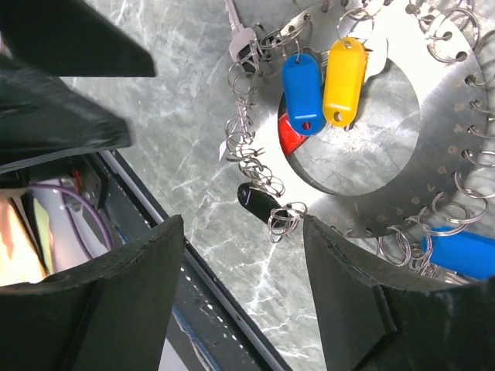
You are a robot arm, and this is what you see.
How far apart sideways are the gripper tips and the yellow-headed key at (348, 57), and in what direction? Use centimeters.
From here, 5.6 cm to the right.

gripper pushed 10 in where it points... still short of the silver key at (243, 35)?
nope

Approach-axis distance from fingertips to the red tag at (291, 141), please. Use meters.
Something like 0.073 m.

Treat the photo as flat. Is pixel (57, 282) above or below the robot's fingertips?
In the photo, pixel (57, 282) is below the robot's fingertips.

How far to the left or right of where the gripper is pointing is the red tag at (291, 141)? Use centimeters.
From here, 3.0 cm to the right.

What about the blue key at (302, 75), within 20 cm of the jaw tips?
yep

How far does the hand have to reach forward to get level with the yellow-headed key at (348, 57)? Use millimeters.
About 76 mm, forward only.

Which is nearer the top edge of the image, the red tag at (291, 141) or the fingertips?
The red tag at (291, 141) is nearer the top of the image than the fingertips.

